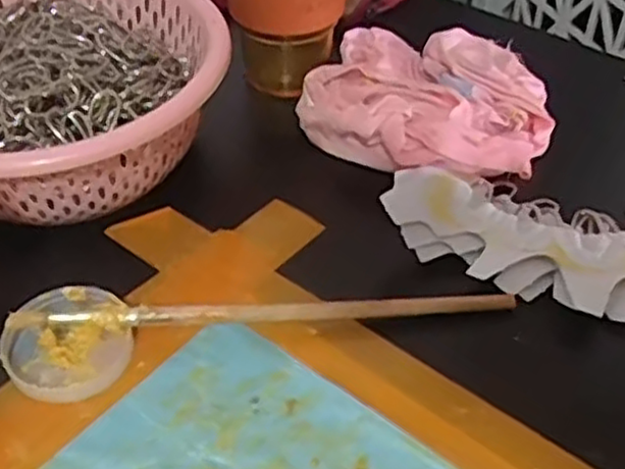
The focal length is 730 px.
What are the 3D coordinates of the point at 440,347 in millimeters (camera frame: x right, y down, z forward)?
(68, 59, 389)

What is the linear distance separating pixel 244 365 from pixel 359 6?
0.350 m

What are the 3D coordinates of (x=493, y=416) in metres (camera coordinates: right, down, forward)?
(0.089, 0.090, 0.365)

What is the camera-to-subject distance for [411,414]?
36.6 centimetres

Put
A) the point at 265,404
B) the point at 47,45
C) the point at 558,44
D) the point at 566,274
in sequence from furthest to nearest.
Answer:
the point at 558,44, the point at 47,45, the point at 566,274, the point at 265,404

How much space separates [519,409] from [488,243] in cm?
10.2

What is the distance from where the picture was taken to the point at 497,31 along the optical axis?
61.2 cm

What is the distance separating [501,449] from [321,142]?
23.8 cm

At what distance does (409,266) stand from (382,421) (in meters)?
0.101

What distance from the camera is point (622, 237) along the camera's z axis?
41.8 cm

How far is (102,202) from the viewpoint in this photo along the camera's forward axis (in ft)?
1.418

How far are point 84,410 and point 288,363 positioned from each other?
106mm

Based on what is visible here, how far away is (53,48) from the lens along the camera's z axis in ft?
1.512

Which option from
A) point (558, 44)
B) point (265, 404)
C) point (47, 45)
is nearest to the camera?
point (265, 404)

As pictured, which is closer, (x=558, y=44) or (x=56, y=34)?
(x=56, y=34)

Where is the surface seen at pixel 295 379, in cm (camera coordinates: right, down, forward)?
(-0.9, 7.4, 37.5)

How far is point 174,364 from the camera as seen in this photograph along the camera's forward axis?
0.385 meters

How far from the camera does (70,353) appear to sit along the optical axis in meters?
0.381

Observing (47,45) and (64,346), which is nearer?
(64,346)

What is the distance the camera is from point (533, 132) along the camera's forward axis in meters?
0.491

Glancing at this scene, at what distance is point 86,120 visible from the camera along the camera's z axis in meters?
0.441

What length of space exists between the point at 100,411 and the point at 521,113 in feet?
1.072
